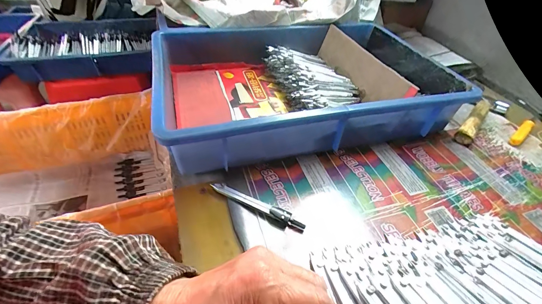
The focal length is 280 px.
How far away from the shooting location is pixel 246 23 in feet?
1.61

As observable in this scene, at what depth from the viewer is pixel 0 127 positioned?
0.60 meters

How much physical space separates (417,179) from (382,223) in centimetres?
9.8

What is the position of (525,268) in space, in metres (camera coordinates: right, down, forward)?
(0.230, 0.105, 0.252)

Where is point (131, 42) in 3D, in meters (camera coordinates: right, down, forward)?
(-0.428, -0.337, 0.861)

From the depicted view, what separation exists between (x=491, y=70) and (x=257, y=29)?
0.47m

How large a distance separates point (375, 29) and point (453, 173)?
0.32 metres

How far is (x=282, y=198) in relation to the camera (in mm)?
329

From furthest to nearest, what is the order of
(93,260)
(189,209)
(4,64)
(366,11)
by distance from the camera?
(4,64), (366,11), (189,209), (93,260)

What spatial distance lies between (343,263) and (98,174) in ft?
2.28

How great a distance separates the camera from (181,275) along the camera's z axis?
0.20 metres

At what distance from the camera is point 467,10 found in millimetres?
571

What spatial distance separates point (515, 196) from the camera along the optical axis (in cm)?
34.9

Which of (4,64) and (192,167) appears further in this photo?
(4,64)

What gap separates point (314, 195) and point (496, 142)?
31.5cm

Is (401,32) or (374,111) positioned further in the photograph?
(401,32)

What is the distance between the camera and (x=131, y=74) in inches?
32.41

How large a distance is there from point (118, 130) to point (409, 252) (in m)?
0.69

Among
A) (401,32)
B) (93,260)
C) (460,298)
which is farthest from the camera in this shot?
(401,32)

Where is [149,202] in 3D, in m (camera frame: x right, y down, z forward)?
(-0.204, 0.086, 0.472)

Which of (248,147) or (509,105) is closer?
(248,147)

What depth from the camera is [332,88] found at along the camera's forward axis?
43.9 cm

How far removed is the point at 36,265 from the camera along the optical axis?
209 mm
